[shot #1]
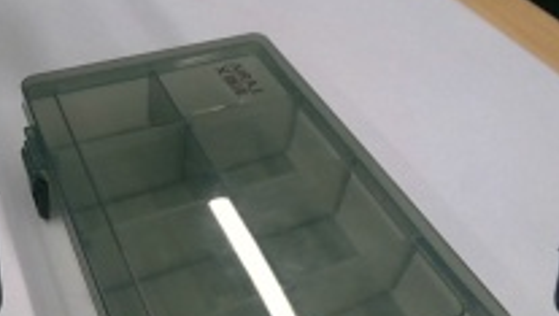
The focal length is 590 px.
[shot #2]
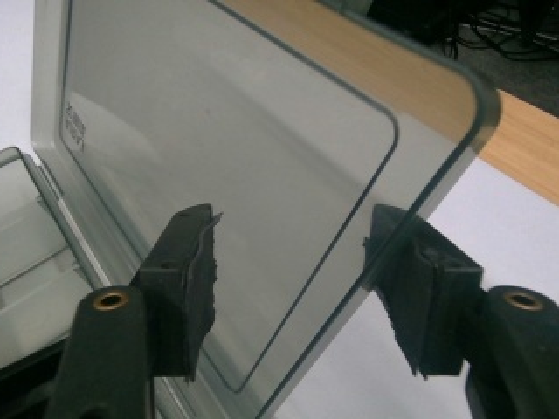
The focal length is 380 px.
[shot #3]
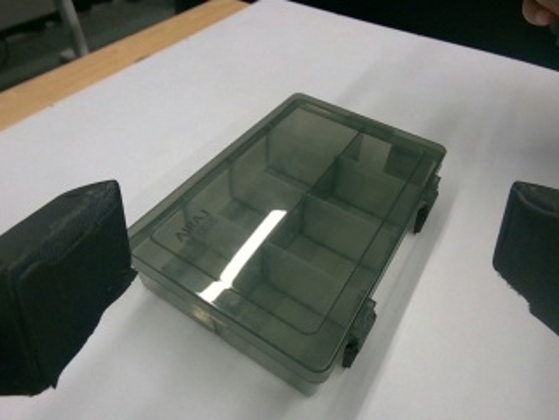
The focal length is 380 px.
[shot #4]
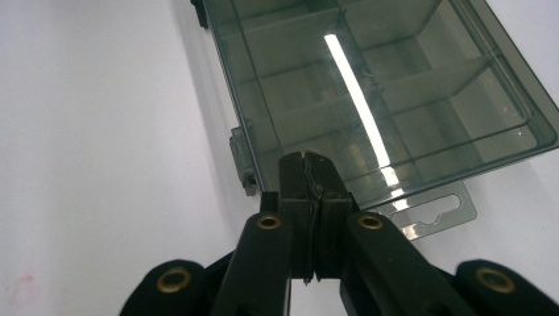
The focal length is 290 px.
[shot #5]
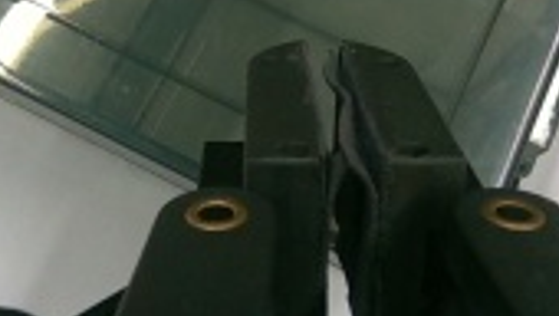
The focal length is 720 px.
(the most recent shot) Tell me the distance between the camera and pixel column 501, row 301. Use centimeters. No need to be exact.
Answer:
about 7 cm
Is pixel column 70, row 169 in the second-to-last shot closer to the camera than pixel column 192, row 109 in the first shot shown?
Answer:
yes
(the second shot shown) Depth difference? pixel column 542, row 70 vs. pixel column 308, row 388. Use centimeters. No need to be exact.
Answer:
about 126 cm
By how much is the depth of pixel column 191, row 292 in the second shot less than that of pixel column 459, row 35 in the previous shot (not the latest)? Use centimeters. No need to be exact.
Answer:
8 cm
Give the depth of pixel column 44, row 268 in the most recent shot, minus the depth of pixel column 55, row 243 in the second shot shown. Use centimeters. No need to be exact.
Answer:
-6 cm
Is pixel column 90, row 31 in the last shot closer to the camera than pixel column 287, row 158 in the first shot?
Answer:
yes
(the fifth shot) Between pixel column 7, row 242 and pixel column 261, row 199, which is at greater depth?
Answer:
pixel column 7, row 242
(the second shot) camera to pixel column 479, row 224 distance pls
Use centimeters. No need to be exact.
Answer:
about 22 cm
